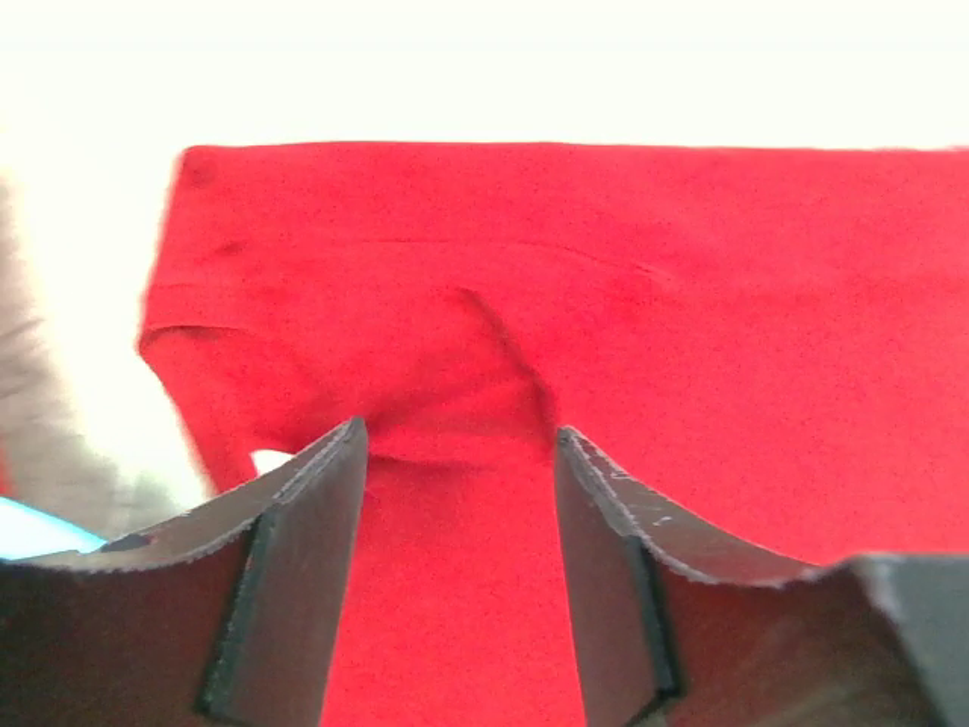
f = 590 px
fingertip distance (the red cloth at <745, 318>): 289 millimeters
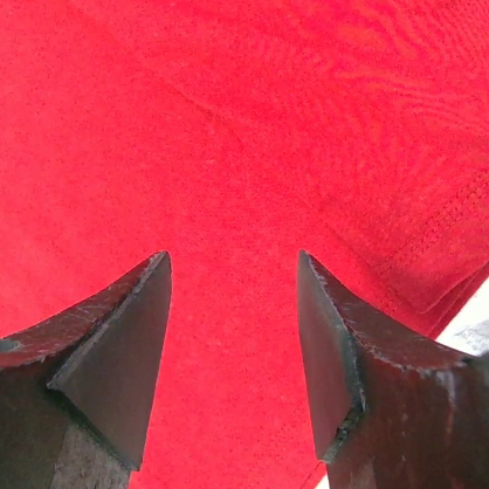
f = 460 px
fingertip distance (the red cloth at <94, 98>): 130 millimeters
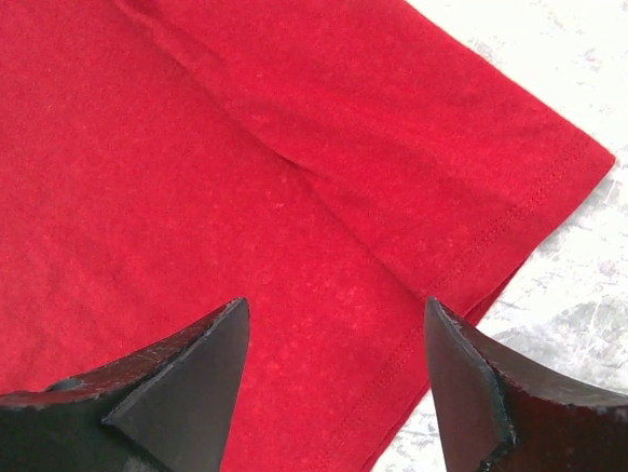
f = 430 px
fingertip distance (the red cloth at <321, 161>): 103 millimeters
